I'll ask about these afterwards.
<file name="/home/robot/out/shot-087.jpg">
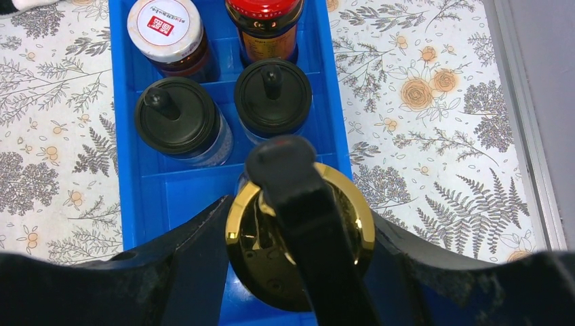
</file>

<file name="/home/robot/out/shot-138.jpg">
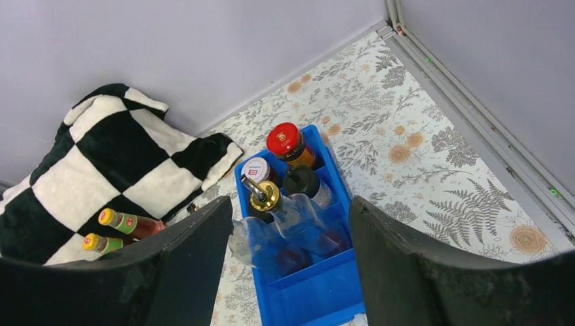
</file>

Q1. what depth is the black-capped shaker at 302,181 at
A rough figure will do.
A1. 50 cm

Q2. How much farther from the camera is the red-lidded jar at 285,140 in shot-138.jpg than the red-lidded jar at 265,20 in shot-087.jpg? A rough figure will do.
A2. 30 cm

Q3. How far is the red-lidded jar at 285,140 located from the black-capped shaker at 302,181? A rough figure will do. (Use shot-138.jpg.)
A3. 8 cm

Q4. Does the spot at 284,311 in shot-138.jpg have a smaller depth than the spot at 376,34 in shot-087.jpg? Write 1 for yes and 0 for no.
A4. 0

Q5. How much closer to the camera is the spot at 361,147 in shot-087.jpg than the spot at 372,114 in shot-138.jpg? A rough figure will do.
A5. 29 cm

